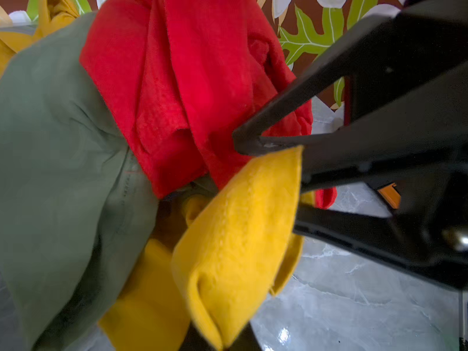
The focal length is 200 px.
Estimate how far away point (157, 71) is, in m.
0.11
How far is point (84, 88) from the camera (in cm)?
12.4
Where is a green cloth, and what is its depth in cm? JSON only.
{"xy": [69, 202], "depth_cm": 11.7}
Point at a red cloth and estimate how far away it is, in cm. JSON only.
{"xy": [184, 65], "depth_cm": 10.9}
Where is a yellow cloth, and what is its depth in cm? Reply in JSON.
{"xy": [58, 12], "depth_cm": 22.6}
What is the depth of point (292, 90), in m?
0.09
